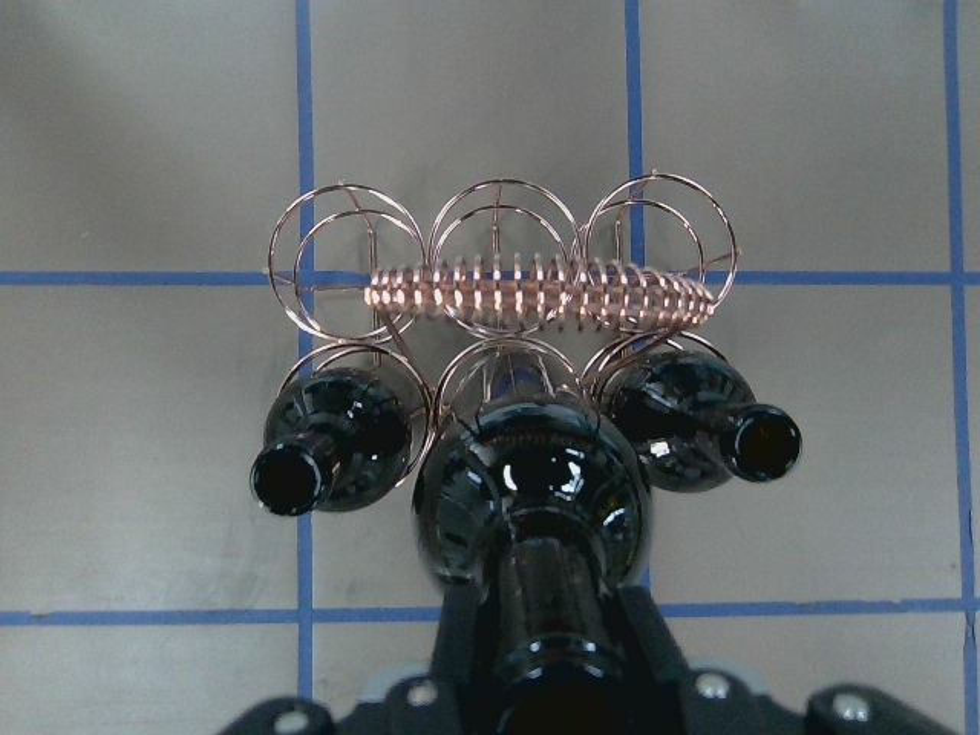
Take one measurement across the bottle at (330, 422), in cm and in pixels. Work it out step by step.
Actual size ~ 6.6 cm
Edge pixels: (330, 369), (330, 510)
Size in pixels = 510 - 369 = 141 px
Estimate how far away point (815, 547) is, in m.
0.506
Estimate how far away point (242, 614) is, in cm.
49.3
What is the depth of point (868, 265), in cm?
51.3
